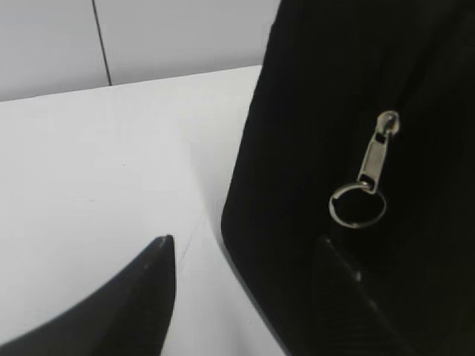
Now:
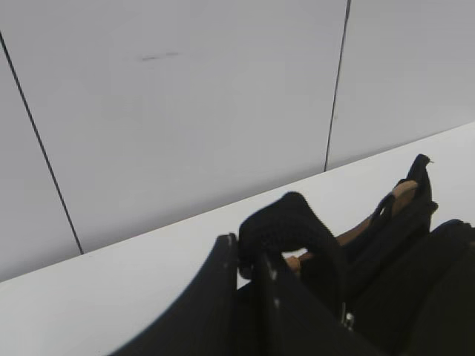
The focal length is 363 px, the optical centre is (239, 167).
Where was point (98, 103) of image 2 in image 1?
out of view
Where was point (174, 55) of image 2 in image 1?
out of view
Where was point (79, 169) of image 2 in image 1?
out of view
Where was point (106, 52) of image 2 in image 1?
out of view
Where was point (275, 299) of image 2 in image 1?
on the gripper
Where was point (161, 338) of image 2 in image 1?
on the gripper
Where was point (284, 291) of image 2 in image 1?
on the gripper
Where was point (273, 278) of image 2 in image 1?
on the gripper
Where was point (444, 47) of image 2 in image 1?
out of view
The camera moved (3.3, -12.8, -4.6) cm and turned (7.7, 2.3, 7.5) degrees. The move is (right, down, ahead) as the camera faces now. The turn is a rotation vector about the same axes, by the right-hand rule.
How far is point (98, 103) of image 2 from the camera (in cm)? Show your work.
In image 1: out of view, so can't triangulate
Depth by eye ≈ 39.3 cm
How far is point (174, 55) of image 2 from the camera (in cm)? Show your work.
In image 1: out of view, so can't triangulate
Depth by eye ≈ 40.3 cm
